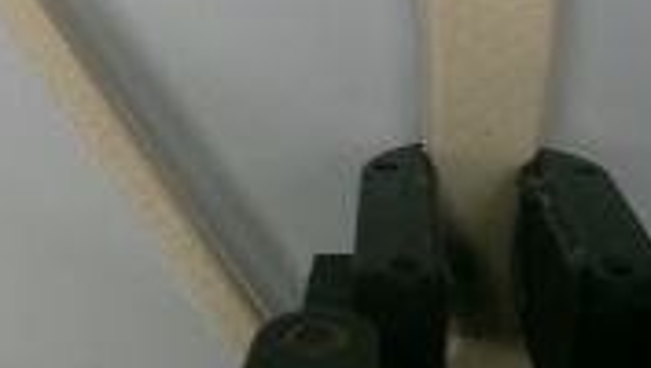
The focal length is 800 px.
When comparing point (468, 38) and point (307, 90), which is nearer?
point (468, 38)

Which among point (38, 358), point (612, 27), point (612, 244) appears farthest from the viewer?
point (38, 358)

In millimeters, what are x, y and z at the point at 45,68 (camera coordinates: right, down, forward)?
(-36, -15, 109)

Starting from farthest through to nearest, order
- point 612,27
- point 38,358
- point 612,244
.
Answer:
point 38,358 → point 612,27 → point 612,244

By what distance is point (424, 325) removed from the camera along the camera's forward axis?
6.9 centimetres

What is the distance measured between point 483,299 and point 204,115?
0.146 ft

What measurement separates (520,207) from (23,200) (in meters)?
0.069

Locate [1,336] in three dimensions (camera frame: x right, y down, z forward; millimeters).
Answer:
(-45, 21, 118)

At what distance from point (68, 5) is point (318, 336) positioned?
0.063 metres

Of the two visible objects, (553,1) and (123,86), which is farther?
(123,86)

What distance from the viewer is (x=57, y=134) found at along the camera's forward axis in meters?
0.111

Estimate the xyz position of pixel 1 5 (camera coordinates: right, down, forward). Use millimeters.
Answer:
(-42, -23, 108)

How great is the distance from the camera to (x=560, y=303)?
72mm

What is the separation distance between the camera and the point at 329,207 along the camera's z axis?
108 mm

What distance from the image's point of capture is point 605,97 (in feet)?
0.325

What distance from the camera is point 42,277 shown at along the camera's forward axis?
0.116 m

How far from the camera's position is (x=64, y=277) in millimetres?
116

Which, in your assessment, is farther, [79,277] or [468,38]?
[79,277]

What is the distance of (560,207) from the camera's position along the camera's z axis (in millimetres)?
76

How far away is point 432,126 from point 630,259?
0.027m

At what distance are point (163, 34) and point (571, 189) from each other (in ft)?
0.187

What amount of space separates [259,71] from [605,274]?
0.182ft

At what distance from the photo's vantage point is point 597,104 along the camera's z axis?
99mm
